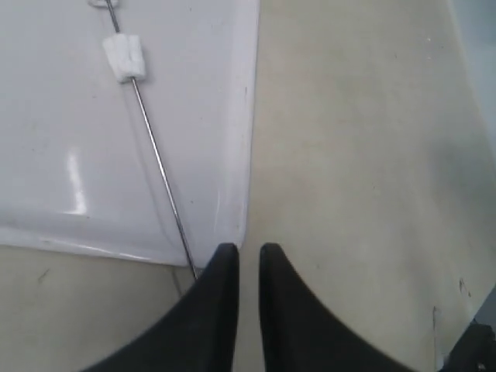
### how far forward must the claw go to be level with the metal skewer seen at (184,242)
4.0 inches.

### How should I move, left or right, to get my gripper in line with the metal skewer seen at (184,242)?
Left.

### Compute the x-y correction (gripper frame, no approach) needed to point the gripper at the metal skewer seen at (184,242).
Left by 1.6 inches / down by 2.0 inches.

